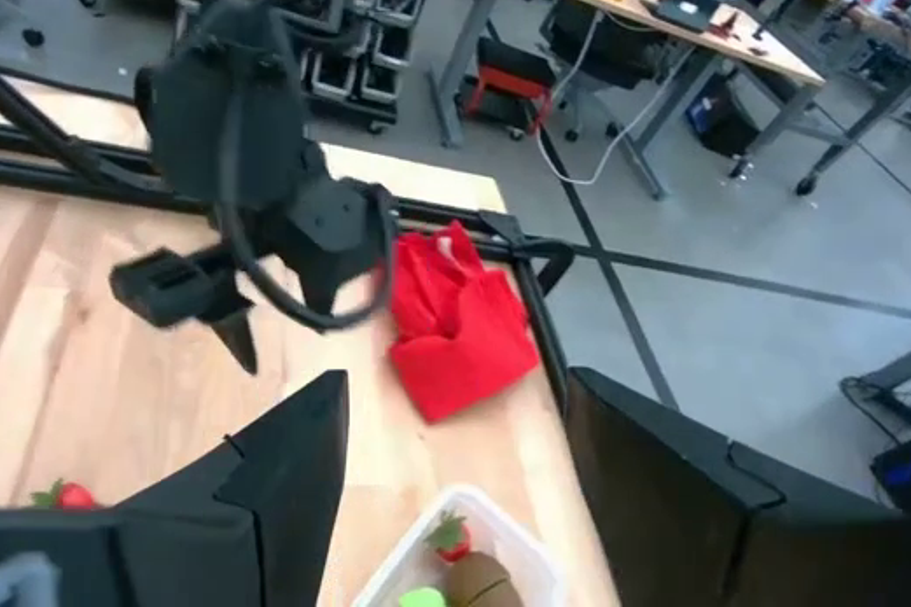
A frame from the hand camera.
> What's the approach-axis offset to the small red toy strawberry at (452, 539) from the fingertips? I need it in inches.
10.5 inches
